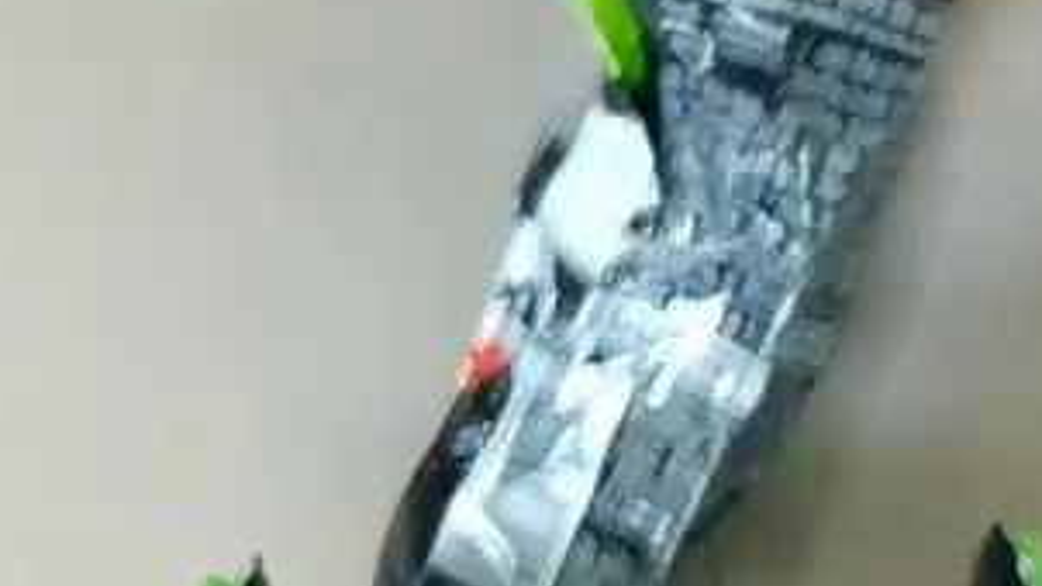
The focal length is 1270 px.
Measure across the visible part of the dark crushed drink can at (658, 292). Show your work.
Physical size ≈ 4.3 cm
Edge pixels: (509, 241), (828, 351)
Apparent size = √((828 - 509)² + (351 - 241)²) = 337 px
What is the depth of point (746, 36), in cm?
14.0
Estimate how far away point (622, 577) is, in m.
0.155
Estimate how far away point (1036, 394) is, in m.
0.176
